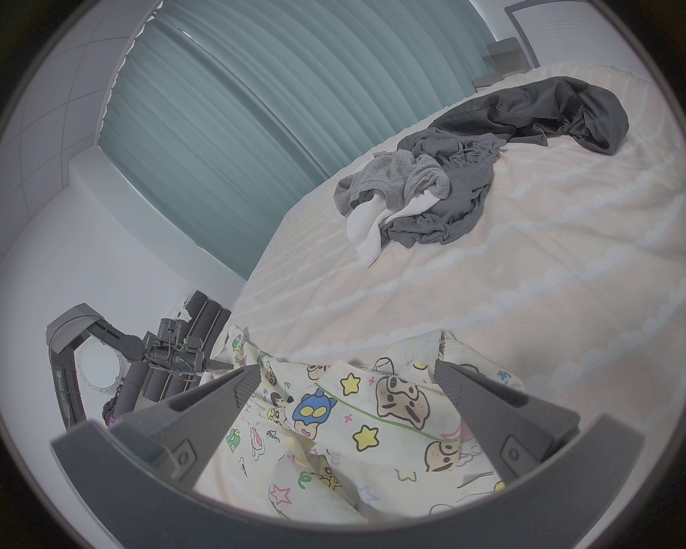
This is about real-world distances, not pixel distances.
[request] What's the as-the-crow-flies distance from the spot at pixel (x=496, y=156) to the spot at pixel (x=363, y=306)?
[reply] 37.7 cm
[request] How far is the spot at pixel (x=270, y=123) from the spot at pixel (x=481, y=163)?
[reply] 142.6 cm
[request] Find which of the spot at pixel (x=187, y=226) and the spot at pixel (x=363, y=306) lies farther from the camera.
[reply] the spot at pixel (x=187, y=226)
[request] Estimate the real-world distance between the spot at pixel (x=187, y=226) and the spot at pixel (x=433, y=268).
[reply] 238.2 cm
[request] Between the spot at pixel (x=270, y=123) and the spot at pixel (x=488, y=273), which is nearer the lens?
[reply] the spot at pixel (x=488, y=273)
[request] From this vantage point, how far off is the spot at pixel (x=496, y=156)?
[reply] 24.9 cm
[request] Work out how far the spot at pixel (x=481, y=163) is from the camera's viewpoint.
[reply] 21.4 cm
